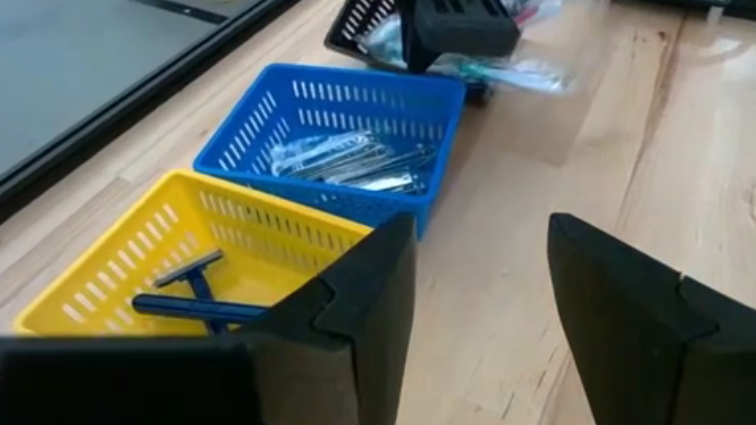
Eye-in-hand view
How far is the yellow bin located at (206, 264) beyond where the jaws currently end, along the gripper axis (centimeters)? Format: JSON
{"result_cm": 17.1}
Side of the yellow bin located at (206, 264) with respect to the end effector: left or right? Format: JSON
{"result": "left"}
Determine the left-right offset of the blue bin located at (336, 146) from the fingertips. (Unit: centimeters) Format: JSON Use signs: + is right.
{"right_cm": -8.5}
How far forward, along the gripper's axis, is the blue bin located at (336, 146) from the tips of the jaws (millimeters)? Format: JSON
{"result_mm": 255}
